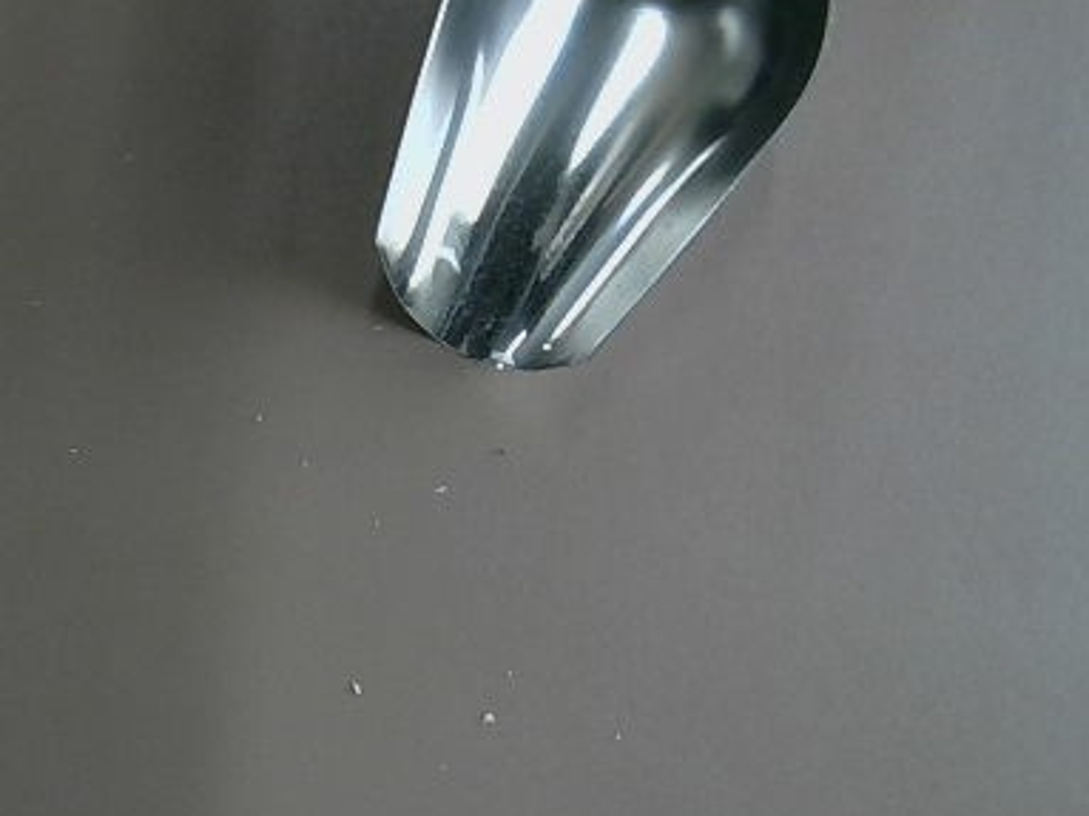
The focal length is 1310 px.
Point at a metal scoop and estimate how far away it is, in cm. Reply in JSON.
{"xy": [632, 9], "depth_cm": 35.3}
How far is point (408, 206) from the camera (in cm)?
35.5
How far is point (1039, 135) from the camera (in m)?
0.380
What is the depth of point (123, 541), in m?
0.380
